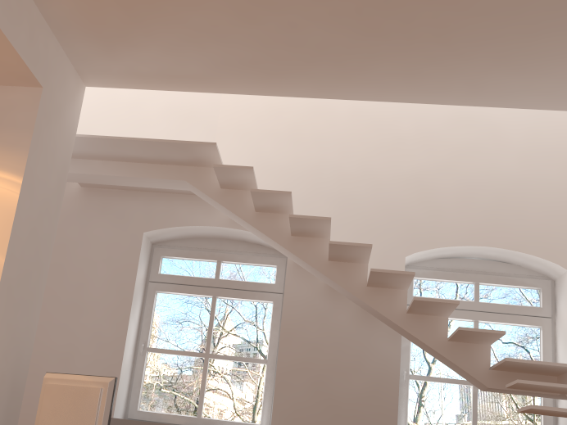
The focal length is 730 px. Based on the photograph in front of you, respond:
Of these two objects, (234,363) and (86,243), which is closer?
(86,243)

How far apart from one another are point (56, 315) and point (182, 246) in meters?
1.30

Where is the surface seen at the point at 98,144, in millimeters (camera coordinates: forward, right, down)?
(5628, -1449, -534)

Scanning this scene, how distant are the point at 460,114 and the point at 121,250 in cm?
326

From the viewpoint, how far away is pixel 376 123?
6662mm

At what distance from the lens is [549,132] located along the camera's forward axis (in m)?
6.55

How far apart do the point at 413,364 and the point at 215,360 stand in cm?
218

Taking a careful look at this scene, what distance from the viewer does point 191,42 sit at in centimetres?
483

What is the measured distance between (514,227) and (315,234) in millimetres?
1851

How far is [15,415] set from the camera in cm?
467

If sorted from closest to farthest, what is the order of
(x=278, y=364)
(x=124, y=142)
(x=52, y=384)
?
(x=52, y=384) < (x=124, y=142) < (x=278, y=364)

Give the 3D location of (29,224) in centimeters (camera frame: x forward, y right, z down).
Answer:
(468, -167, 8)

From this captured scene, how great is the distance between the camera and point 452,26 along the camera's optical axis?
4431 mm

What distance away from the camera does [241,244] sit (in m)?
6.71

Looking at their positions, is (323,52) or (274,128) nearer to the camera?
(323,52)

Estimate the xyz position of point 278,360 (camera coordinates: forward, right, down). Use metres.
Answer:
(5.98, -0.04, 1.22)

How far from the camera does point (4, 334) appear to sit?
4424mm

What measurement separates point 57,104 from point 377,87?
7.37 ft

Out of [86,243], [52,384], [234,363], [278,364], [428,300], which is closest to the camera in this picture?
[52,384]

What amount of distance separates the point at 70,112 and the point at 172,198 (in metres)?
1.49

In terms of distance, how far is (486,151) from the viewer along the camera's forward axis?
652cm

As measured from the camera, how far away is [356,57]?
4.84m

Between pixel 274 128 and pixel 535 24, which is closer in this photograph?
pixel 535 24
